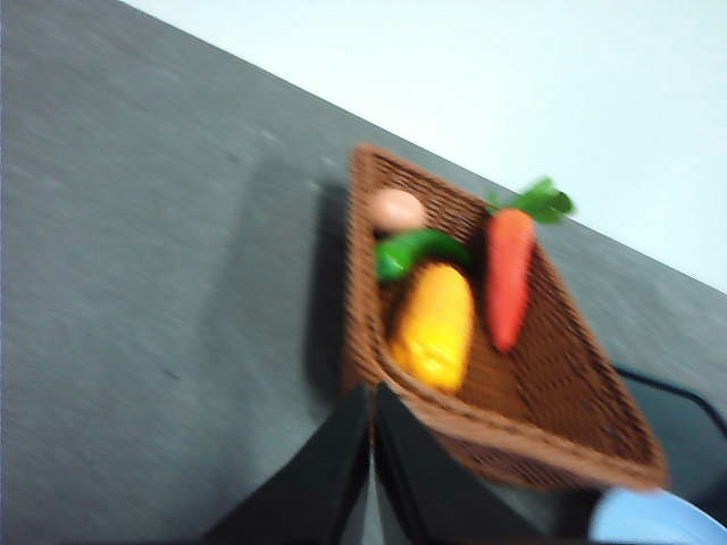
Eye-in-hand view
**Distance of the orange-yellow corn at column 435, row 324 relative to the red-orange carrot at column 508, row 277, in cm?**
15.4 centimetres.

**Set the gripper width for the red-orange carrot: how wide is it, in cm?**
3.4 centimetres.

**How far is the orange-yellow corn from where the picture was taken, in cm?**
29.4 centimetres.

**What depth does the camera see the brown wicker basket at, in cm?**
34.7 centimetres.

